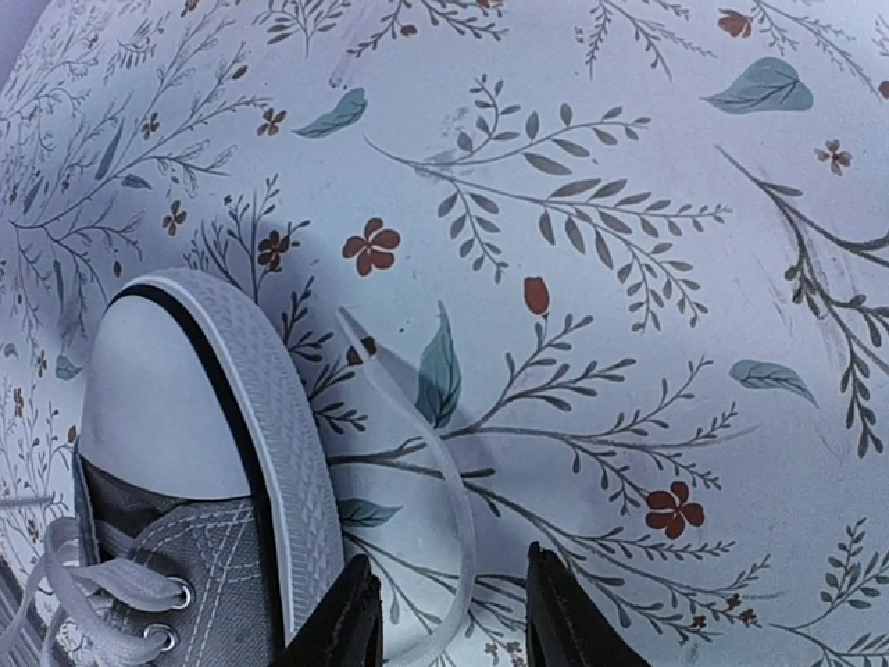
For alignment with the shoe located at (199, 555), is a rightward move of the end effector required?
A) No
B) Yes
A) No

